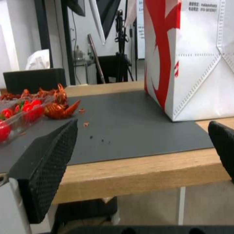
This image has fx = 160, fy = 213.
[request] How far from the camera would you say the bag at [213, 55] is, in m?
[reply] Its depth is about 0.276 m.
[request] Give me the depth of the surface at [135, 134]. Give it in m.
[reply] Around 0.277 m.
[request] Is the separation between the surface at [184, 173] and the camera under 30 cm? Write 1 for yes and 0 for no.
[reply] 1
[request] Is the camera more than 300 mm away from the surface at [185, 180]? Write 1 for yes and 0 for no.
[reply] 0
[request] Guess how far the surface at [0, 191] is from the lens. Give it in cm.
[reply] Roughly 6.5 cm from the viewpoint.
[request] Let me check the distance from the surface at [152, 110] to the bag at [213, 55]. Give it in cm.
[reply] Approximately 15.4 cm.
